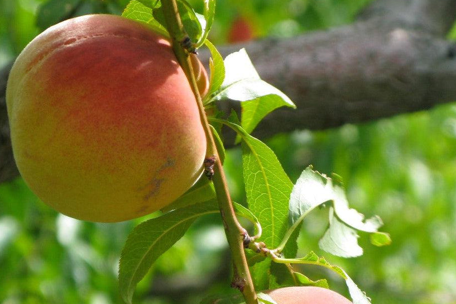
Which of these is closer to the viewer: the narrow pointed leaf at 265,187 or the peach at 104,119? The peach
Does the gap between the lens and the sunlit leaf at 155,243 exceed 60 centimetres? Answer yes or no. No
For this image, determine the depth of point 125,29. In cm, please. ~38.7 centimetres
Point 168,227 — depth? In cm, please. ~43.7 centimetres
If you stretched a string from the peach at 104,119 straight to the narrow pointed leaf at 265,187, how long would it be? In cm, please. ~9.7 centimetres
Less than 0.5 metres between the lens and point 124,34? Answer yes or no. Yes
